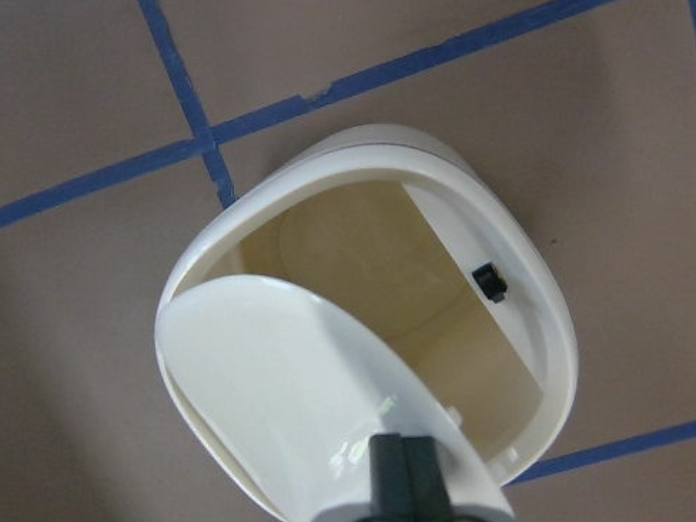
the lid at 277,381 ↔ the surface at 318,471 distance: 2.9 cm.
the lid at 277,381 camera distance: 18.3 cm.
farther-by the surface at 608,330 vs the surface at 318,471: 15.9 cm.
